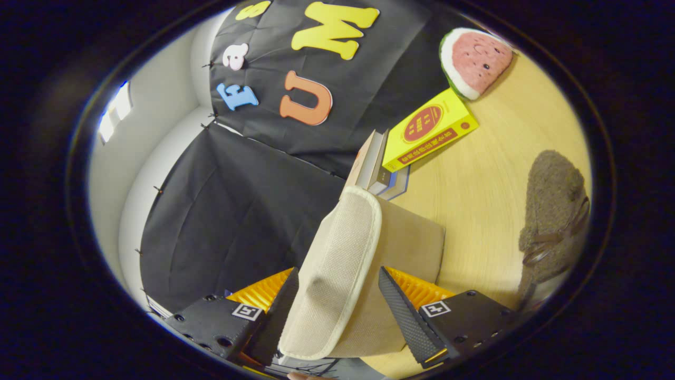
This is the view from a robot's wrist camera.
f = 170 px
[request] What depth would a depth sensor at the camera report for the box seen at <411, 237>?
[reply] It's about 17.9 centimeters away.
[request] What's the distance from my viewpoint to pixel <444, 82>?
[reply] Pixel <444, 82> sits about 41.5 centimeters away.
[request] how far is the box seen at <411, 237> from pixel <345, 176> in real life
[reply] 93.0 centimeters or so.
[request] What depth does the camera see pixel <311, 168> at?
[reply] Roughly 109.3 centimeters from the viewpoint.
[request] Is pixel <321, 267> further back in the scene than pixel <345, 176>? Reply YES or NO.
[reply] NO
